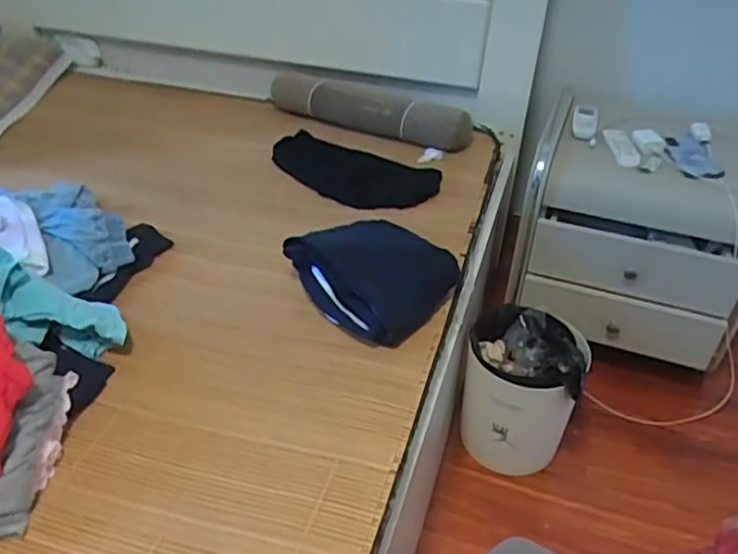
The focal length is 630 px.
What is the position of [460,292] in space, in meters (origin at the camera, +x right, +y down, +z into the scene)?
(0.150, 0.025, 1.032)

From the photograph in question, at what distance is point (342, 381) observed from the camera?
0.848 m

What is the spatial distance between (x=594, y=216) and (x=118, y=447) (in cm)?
101.0

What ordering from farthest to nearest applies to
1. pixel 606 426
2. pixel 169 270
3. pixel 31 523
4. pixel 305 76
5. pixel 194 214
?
pixel 305 76 → pixel 606 426 → pixel 194 214 → pixel 169 270 → pixel 31 523

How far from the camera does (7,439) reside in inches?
26.93

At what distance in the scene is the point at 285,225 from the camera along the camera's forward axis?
1167mm

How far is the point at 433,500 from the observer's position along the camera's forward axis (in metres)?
1.173

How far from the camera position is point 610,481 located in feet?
3.975

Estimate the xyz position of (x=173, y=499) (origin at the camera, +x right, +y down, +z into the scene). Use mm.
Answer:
(-219, 250, 705)

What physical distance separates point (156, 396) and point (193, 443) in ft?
0.341

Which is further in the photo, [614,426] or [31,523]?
[614,426]

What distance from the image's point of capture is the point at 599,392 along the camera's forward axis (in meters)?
1.344

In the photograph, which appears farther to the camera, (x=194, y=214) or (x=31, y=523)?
(x=194, y=214)

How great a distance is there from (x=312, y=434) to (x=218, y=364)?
19.6cm

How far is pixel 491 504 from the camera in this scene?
1166mm

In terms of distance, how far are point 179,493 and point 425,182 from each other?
0.840 meters

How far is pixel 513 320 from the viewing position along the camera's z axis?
119.9cm

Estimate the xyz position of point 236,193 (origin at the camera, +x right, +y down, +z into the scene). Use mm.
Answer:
(-259, -164, 1230)

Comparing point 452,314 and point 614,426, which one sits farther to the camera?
point 614,426

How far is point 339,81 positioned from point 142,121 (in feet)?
1.534

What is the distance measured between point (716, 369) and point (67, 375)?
130.7 cm

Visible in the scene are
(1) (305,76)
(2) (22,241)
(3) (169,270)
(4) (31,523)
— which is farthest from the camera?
(1) (305,76)

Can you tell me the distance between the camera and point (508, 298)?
1402mm
